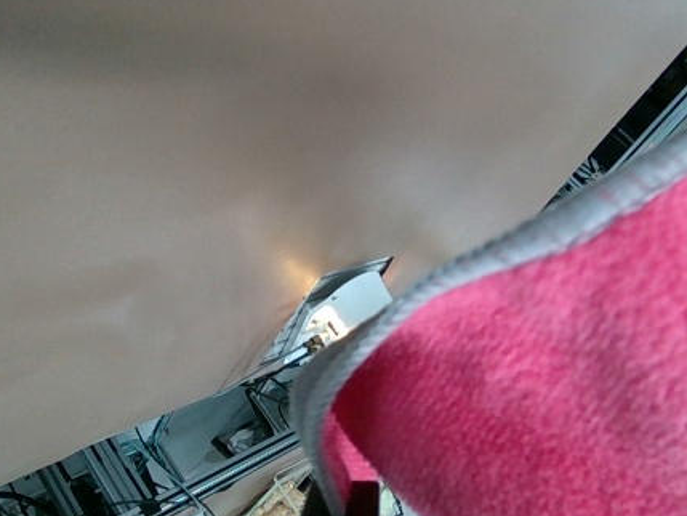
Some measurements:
> Compute the depth of the spot at pixel (586, 290) in camera coordinates.
Approx. 0.153 m.
> Depth of the spot at pixel (152, 515) from the viewer?
Approx. 1.396 m.
> Which is nearer in depth, the spot at pixel (53, 375) or the spot at pixel (146, 225)?
The spot at pixel (146, 225).
